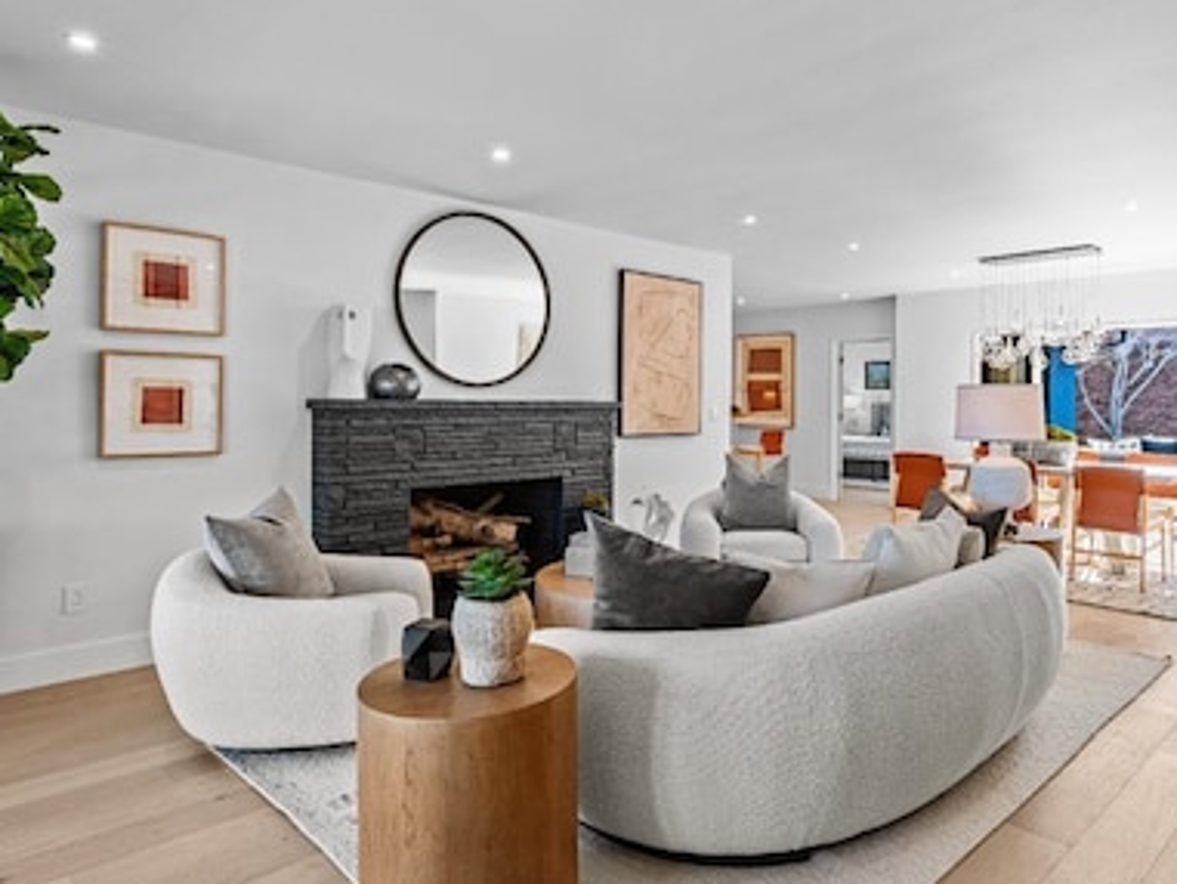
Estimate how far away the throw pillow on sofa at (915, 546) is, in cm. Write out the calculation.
Opposite edges: (864, 556), (967, 531)
Physical size ≈ 33.5 cm
Apparent size = √((967 - 864)² + (556 - 531)²) = 106 px
Focal length ≈ 820 px
Distance = focal length × physical size / apparent size = 820 × 33.5 / 106 = 259.2 cm
